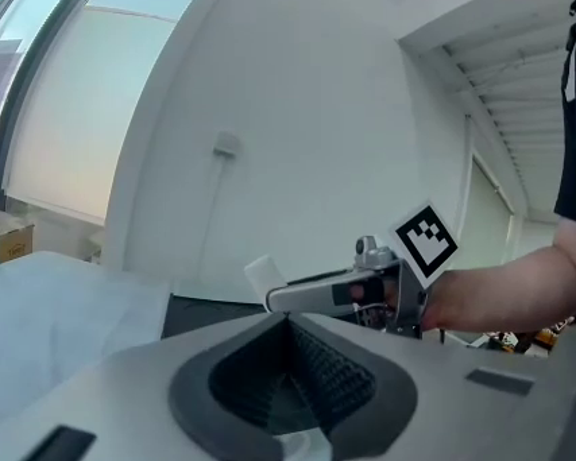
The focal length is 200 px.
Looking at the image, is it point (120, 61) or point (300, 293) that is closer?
point (300, 293)

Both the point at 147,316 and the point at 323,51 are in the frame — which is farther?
the point at 323,51

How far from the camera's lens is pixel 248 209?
0.823 meters

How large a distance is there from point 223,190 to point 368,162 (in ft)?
2.527

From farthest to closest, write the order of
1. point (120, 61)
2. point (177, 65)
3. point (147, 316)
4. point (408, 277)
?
point (120, 61), point (177, 65), point (147, 316), point (408, 277)

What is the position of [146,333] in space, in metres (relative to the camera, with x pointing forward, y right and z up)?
(0.335, -0.278, -0.211)

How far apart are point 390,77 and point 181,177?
4.361ft

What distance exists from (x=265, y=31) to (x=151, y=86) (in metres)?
0.571

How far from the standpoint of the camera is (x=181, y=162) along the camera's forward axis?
2.253 feet

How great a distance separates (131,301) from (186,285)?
1.179 ft

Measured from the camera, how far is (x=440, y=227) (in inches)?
7.09

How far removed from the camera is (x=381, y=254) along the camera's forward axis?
201 millimetres

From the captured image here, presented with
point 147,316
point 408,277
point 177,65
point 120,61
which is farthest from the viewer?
point 120,61

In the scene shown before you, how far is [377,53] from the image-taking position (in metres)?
0.937

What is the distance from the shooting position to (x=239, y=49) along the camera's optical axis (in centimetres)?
67.0

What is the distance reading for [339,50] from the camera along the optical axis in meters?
0.842

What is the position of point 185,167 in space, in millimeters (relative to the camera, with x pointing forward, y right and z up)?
(696, -388, 235)

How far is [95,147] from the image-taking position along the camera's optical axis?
77.7 cm

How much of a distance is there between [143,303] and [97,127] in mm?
1039

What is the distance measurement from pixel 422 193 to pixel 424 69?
38.66 inches

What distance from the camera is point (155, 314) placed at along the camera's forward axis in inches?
16.03

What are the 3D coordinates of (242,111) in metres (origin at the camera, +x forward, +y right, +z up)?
(0.736, -0.185, 0.486)

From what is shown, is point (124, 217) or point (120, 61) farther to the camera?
point (120, 61)
